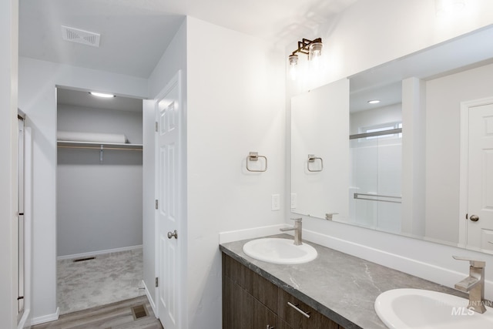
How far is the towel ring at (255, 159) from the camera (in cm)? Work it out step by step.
Edges: (245, 162), (267, 162)
True span ≈ 16.6 cm
Span in the image = 267 - 245 = 22 px
Focal length ≈ 250 px
Distance = focal length * true span / span in the image = 250 * 16.6 / 22 = 188.6 cm
